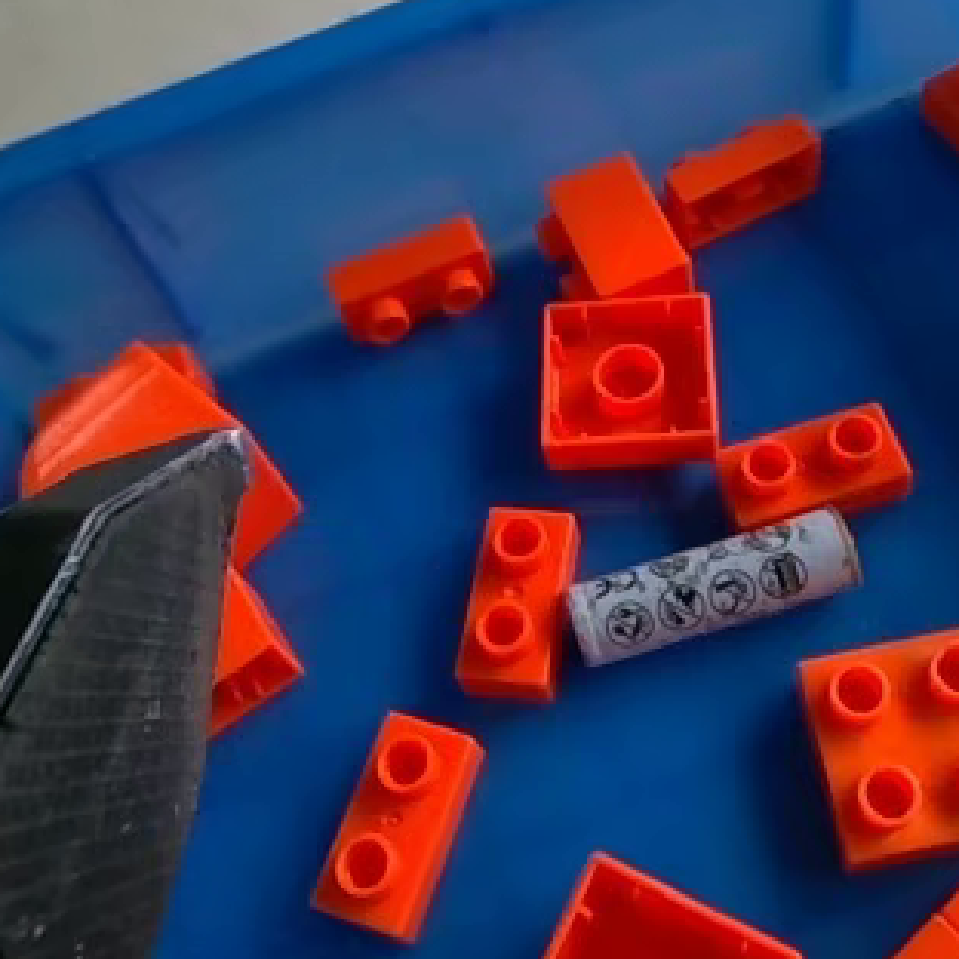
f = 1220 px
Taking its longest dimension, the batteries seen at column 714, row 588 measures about 4.6 centimetres.
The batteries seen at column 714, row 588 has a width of 1.3 centimetres.
